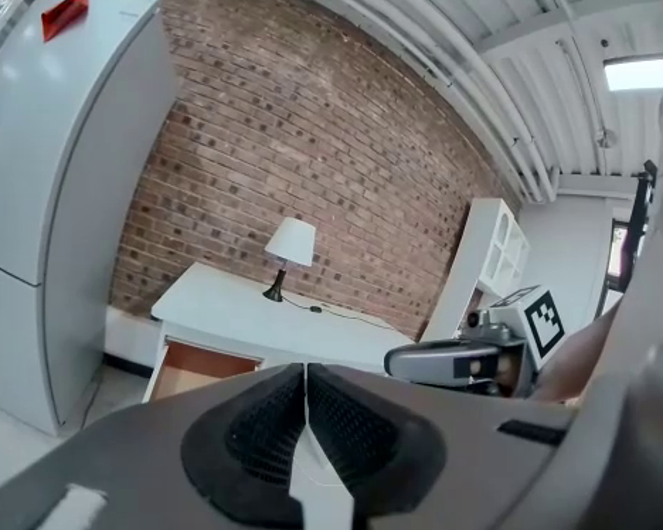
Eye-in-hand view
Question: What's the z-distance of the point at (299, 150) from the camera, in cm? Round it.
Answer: Around 105 centimetres.

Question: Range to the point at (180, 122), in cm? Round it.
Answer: Somewhere near 75 centimetres.

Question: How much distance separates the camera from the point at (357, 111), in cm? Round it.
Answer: Around 114 centimetres.

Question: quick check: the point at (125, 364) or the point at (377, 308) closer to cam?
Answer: The point at (125, 364), by the look of it.

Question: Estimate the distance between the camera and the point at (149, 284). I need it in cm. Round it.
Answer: It's about 85 centimetres away.

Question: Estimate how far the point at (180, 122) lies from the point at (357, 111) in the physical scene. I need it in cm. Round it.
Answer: That's roughly 100 centimetres.

